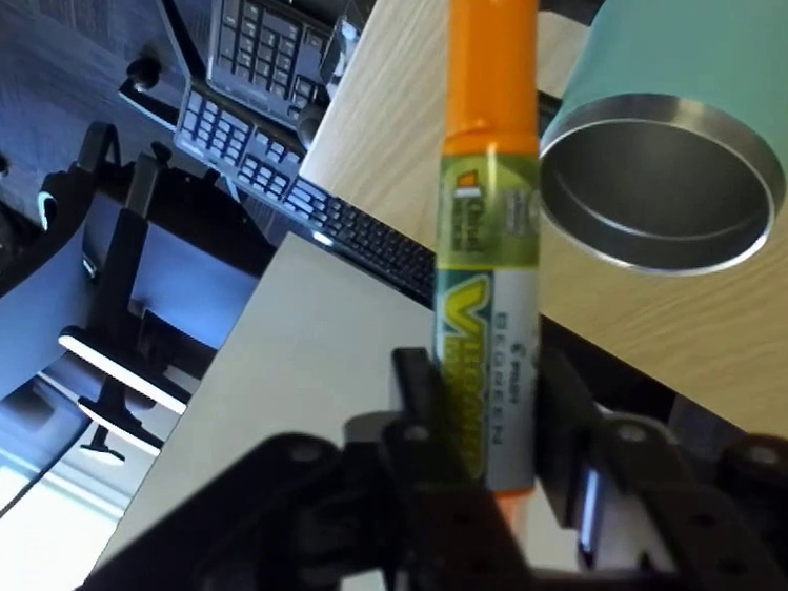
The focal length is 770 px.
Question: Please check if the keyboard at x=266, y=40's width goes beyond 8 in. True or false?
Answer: false

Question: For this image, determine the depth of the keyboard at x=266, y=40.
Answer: about 27.3 in

